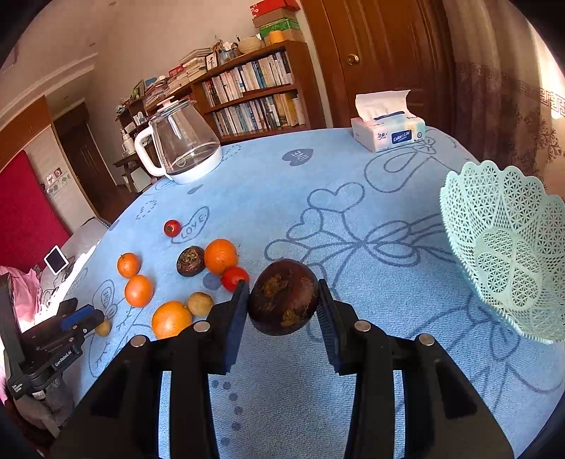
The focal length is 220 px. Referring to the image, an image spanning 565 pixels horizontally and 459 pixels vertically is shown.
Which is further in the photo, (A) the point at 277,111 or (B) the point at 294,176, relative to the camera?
(A) the point at 277,111

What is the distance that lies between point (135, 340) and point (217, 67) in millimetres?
1503

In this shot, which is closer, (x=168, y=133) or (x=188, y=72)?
(x=168, y=133)

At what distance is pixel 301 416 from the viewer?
111mm

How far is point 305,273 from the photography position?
109 millimetres

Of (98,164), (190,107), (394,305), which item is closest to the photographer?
(394,305)

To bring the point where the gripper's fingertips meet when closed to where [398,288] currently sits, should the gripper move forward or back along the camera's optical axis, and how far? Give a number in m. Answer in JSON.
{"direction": "forward", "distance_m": 0.036}

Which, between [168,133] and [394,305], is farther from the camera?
[168,133]

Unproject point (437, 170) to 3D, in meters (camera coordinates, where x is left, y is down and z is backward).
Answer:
(-0.242, -0.094, -0.261)

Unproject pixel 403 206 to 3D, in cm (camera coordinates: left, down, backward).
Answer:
(-15.0, -3.0, -23.3)

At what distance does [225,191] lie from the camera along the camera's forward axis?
37.9 centimetres

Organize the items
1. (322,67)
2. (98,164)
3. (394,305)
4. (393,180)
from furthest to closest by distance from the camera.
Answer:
(98,164) > (322,67) > (393,180) > (394,305)

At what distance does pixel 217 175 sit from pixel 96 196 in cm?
481.6

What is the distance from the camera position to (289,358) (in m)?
0.15

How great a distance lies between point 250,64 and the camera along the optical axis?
100.7 cm

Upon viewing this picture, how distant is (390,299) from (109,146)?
5.00m

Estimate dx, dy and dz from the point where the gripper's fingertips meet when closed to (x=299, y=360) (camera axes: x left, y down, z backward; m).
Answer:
(-0.014, 0.063, -0.017)

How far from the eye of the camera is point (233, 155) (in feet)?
1.65

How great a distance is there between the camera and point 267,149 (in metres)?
0.48

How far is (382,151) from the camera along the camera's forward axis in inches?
13.47

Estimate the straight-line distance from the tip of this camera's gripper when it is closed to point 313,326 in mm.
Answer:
60

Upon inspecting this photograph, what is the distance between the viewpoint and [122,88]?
6.037 feet

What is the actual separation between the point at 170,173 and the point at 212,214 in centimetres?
23.5

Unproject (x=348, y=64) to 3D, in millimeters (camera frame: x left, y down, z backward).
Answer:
(-385, -943, -918)

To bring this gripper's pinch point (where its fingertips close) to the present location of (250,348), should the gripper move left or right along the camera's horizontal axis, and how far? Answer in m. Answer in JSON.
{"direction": "left", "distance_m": 0.026}

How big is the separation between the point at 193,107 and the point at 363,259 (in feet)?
1.57

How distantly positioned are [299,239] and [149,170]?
469 millimetres
